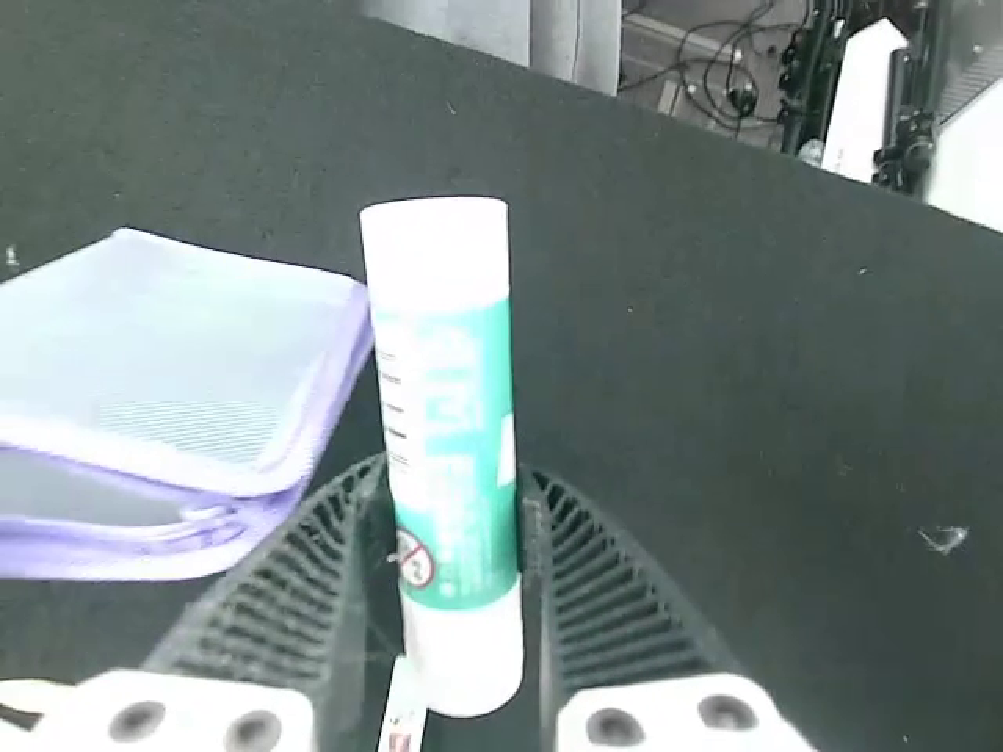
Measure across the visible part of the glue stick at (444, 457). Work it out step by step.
True span: about 2.2 cm
Endpoints: (388, 459), (515, 455)
Apparent span = sqrt((515 - 388)^2 + (459 - 455)^2) = 127 px
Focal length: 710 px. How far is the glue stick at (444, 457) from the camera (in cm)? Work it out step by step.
Distance = focal length * true span / apparent span = 710 * 2.2 / 127 = 12.3 cm
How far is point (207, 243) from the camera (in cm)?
35.7
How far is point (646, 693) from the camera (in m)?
0.077
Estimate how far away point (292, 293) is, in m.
0.329
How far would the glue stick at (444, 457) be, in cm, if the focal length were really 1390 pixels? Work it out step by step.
Distance = focal length * true span / apparent span = 1390 * 2.2 / 127 = 24.1 cm
